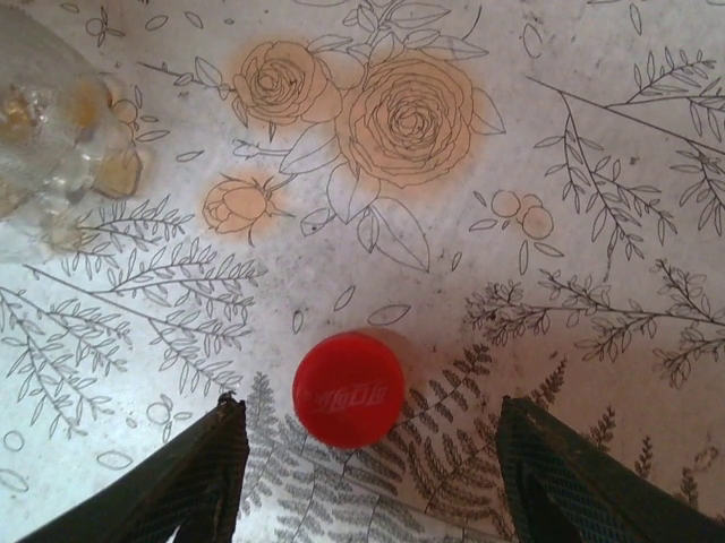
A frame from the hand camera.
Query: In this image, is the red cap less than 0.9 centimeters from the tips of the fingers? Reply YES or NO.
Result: NO
